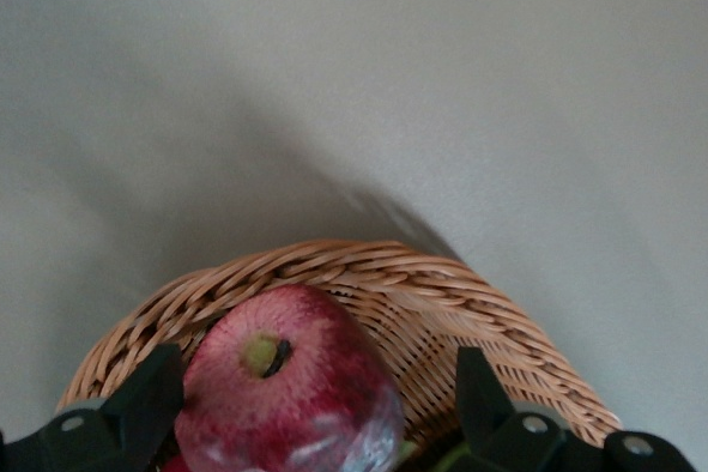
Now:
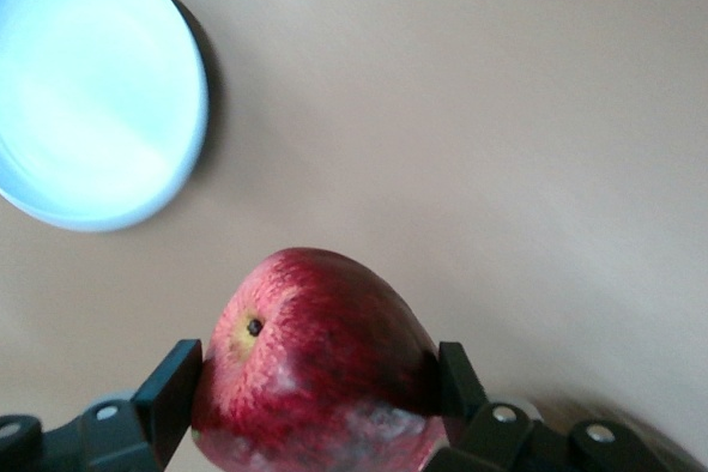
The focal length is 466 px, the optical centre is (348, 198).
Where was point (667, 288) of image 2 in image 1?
[477, 21]
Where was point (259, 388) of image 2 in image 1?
moved
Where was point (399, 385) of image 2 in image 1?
moved
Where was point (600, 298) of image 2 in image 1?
[384, 24]
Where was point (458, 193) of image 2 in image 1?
out of view
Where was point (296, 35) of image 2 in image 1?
out of view
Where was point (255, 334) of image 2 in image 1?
moved
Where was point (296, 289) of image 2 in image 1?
moved
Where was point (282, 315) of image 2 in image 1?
moved
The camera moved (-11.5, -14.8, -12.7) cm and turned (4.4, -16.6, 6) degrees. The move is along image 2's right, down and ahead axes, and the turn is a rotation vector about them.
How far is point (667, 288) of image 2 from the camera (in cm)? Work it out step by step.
Match in image 1: (477, 21)
Lens distortion: small
Corrected for the turn = (477, 21) rotated by (-4.4, 16.6, -6) degrees = (613, 20)
Shift in y = 20 − 288 = -268 px
Pixels from centre = 20 − 198 = -178 px
Depth = (focal length × move down − pixels from centre × move ahead) ÷ shift = (466 × (-14.8) − (-178) × (-12.7)) ÷ (-268) = (-6896.8 − 2260.6) ÷ (-268) = -9157.4 ÷ (-268) = 34.2 cm
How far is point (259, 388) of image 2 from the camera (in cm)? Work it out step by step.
Match in image 1: it moved, so can't triangulate
Depth by eye ≈ 12.1 cm
